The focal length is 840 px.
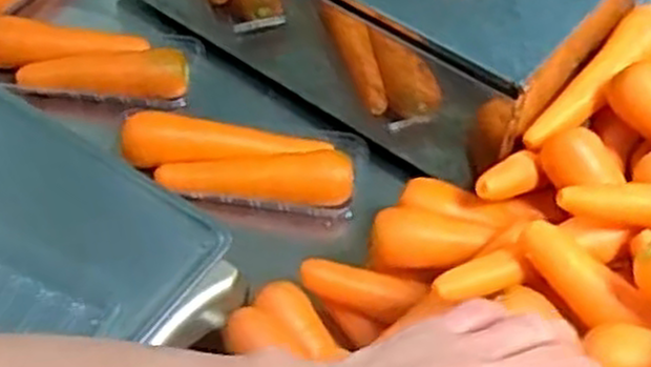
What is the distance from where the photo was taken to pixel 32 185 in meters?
0.623

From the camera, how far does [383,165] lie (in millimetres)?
778

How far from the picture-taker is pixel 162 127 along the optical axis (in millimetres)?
741

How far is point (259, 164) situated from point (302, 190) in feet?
0.148

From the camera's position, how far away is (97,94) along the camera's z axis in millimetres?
797

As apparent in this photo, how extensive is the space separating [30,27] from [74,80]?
0.233 ft

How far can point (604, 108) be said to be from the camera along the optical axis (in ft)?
2.313

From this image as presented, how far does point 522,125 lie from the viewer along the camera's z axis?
671mm

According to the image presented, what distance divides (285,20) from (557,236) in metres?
0.396

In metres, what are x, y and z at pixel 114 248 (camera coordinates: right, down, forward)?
(-0.151, 0.047, 0.594)

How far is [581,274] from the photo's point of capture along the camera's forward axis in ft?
1.778

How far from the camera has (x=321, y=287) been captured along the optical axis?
65.0cm

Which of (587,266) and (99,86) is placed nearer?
(587,266)

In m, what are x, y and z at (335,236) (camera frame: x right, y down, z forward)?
(0.009, 0.048, 0.776)

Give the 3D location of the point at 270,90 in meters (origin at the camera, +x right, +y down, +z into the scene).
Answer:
(-0.055, -0.092, 0.832)

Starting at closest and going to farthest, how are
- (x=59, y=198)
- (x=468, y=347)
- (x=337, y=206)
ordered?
(x=468, y=347) < (x=59, y=198) < (x=337, y=206)

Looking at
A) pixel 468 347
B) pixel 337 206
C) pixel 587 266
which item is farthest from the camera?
pixel 337 206

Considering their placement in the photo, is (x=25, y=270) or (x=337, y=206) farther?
(x=337, y=206)

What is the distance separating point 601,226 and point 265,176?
0.940 feet

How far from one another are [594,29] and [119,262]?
422mm

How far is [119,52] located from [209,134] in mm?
136

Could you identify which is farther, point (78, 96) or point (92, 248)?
point (78, 96)

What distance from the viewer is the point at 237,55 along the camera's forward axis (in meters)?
0.886
